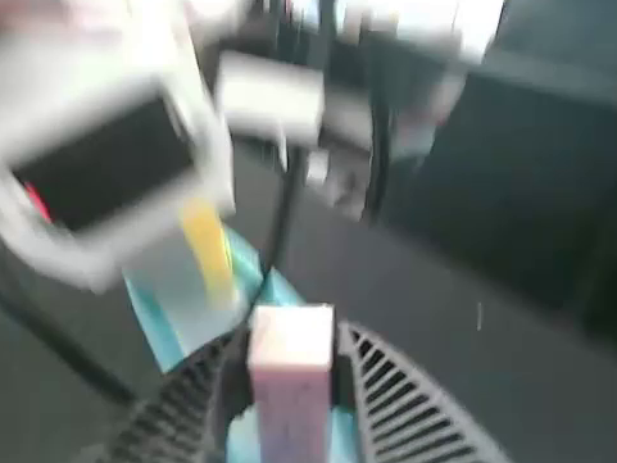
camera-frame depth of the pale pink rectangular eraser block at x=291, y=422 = 12.8 centimeters
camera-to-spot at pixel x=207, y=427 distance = 9.4 centimeters
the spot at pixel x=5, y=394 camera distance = 35.9 centimeters
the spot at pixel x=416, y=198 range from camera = 85.2 centimeters
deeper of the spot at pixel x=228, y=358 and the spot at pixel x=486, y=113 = the spot at pixel x=486, y=113
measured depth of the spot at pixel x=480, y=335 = 46.1 centimeters
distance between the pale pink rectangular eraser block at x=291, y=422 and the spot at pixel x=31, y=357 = 31.8 centimeters
